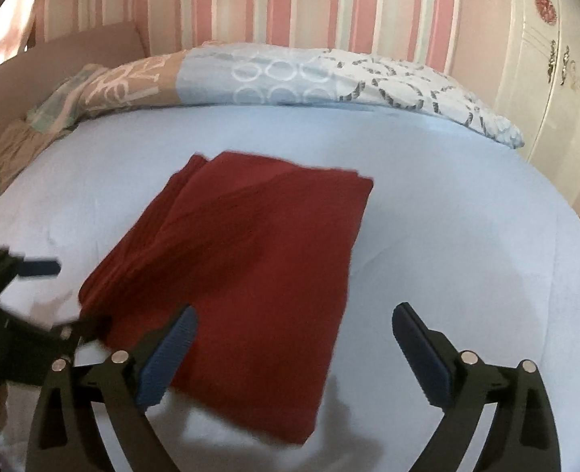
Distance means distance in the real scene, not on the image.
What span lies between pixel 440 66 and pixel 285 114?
143.7cm

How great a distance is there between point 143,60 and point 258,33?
886mm

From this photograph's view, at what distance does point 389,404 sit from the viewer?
14.7cm

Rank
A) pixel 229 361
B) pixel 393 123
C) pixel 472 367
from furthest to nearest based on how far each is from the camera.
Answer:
1. pixel 393 123
2. pixel 229 361
3. pixel 472 367

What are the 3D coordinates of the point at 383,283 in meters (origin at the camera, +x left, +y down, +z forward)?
(-0.093, 0.047, 0.231)

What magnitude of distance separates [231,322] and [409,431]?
0.522ft

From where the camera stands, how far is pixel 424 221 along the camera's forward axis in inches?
11.89

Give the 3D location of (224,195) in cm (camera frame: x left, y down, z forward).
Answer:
(5.6, -3.5, 20.8)

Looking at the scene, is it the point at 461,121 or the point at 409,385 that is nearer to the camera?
the point at 409,385

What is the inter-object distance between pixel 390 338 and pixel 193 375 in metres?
0.158

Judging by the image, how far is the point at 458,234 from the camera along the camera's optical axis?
28.6 cm

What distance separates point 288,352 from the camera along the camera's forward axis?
13.1cm

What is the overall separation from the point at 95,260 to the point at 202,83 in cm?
62.8

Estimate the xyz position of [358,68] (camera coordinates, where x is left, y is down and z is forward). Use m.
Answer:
(-0.223, -0.545, 0.656)

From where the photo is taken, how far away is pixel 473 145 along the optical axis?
0.536m

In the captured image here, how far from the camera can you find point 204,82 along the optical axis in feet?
2.030

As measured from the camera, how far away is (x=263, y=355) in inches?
5.07

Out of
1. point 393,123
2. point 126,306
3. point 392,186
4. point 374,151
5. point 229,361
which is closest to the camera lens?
point 229,361

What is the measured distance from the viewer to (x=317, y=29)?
114.9 centimetres

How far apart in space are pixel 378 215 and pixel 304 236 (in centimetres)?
16.3

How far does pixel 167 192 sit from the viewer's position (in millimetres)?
227

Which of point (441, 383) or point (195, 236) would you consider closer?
point (441, 383)

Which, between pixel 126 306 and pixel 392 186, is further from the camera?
pixel 392 186
